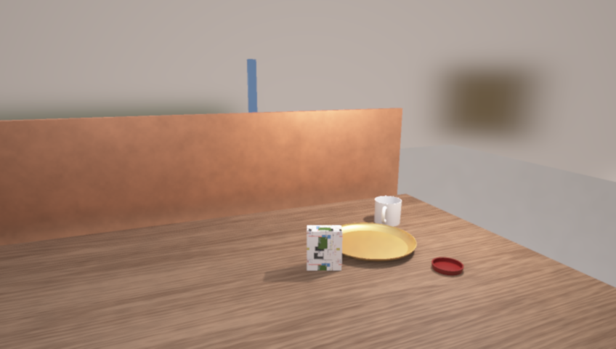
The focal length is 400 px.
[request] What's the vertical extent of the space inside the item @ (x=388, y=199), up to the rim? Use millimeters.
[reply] 67
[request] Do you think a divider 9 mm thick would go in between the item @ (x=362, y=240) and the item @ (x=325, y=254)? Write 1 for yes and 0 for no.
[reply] 1
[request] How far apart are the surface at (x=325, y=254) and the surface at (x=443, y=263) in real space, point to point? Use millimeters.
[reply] 296
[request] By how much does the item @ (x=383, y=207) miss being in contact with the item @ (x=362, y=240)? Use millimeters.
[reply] 15
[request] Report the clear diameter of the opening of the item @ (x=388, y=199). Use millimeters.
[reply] 78
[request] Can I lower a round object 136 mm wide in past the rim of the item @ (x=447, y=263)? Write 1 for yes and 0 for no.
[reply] 0
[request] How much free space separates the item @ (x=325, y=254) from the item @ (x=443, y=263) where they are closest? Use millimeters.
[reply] 218
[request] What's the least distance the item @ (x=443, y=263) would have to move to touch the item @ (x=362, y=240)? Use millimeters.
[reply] 52
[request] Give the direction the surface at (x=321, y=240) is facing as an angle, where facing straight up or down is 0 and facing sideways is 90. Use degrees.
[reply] 90
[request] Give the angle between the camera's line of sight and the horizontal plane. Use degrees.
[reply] 14
